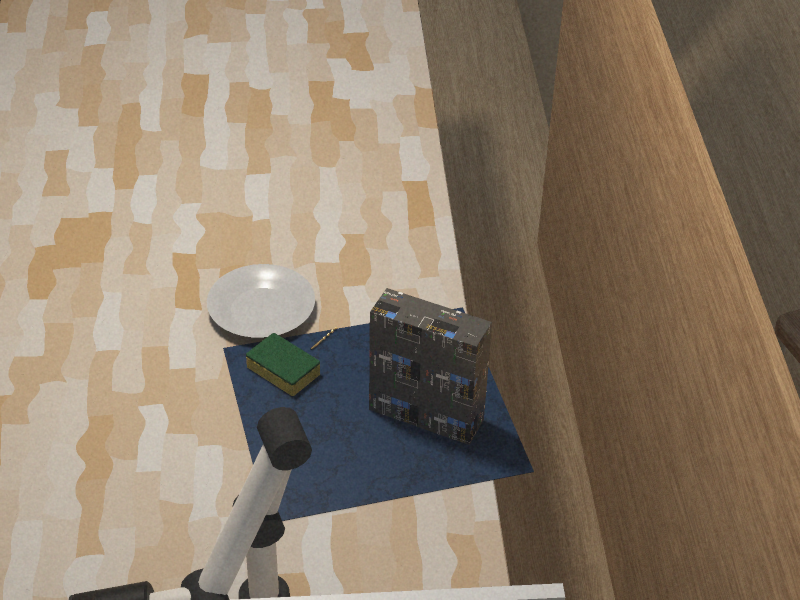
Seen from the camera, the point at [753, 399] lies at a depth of 211 cm.
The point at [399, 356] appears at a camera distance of 224 cm.
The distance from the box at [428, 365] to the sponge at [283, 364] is 28 cm.
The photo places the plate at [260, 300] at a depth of 253 cm.
